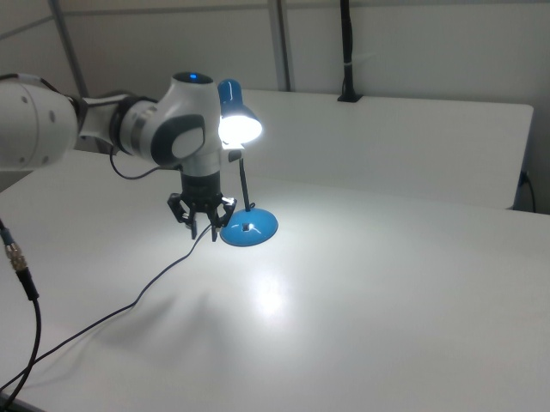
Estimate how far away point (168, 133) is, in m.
0.820
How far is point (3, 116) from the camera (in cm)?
58.8
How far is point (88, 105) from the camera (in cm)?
81.9
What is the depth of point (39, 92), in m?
0.640
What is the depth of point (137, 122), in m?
0.832
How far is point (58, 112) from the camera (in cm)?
64.3
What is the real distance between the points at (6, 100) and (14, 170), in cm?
9.2
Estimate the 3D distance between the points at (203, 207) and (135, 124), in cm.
25.3
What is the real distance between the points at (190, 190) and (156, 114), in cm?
19.3
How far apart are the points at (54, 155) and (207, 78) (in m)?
0.316
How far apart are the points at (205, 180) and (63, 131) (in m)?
0.350
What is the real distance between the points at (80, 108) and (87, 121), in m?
0.028
